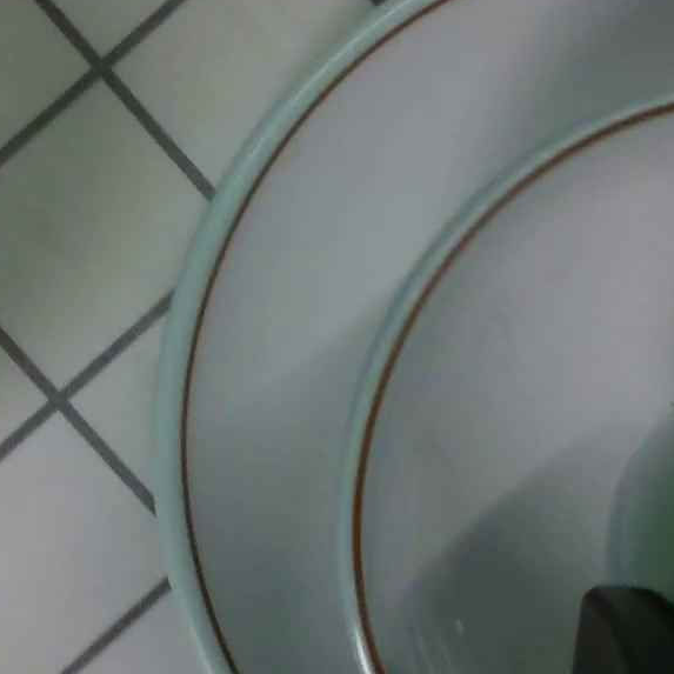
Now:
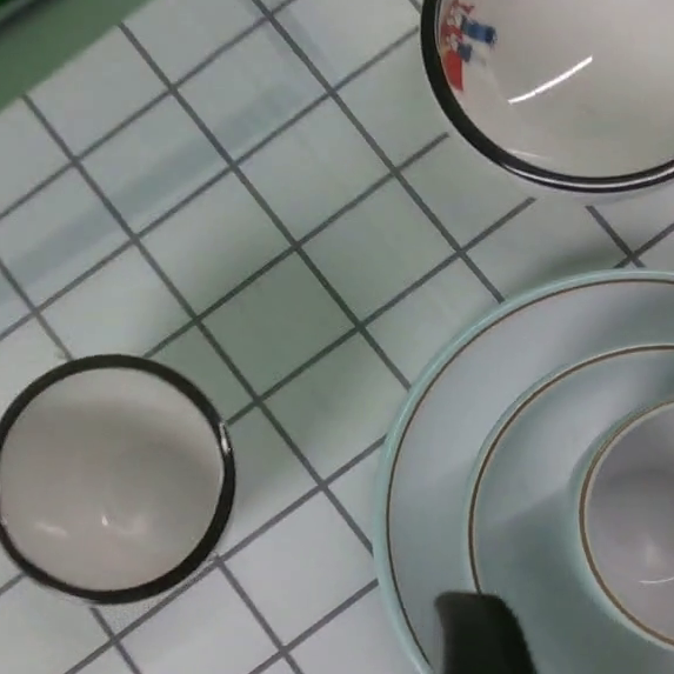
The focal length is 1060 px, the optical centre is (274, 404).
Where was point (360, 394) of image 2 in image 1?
[115, 210]
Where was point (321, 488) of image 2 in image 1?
[57, 406]
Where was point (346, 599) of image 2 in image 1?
[126, 611]
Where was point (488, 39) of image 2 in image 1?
out of view
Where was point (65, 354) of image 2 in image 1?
out of view
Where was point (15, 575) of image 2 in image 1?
out of view
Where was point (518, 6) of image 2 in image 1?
out of view
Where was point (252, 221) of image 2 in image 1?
out of view
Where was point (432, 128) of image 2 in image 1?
out of view
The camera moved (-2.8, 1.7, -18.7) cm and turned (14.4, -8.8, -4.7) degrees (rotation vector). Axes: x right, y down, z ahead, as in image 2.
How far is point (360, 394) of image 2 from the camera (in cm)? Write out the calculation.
Match in image 1: (115, 210)
Lens distortion: small
With the camera's turn undone = (115, 210) rotated by (-14.4, 8.8, 4.7) degrees = (286, 474)
Parallax in y = 474 - 394 = 80 px
Pixels from centre = 474 - 404 = 70 px
Depth = (focal length * move down - pixels from centre * move ahead) / parallax = (1060 * 1.7 - 70 * (-18.7)) / 80 = (1802 - (-1309)) / 80 = 3111 / 80 = 38.9 cm
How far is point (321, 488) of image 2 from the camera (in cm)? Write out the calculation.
Match in image 1: (57, 406)
Lens distortion: small
With the camera's turn undone = (57, 406) rotated by (-14.4, 8.8, 4.7) degrees = (209, 664)
Parallax in y = 664 - 488 = 176 px
Pixels from centre = 664 - 404 = 260 px
Depth = (focal length * move down - pixels from centre * move ahead) / parallax = (1060 * 1.7 - 260 * (-18.7)) / 176 = (1802 - (-4862)) / 176 = 6664 / 176 = 37.9 cm
